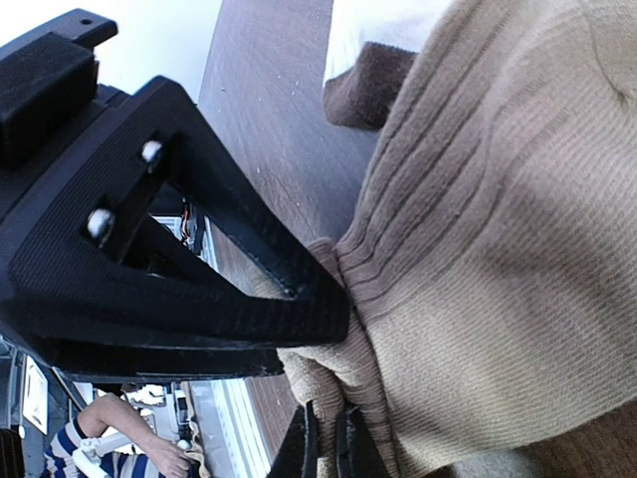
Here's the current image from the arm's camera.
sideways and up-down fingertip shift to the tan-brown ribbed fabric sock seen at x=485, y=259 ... Right by 3.0 cm and up by 5.8 cm.
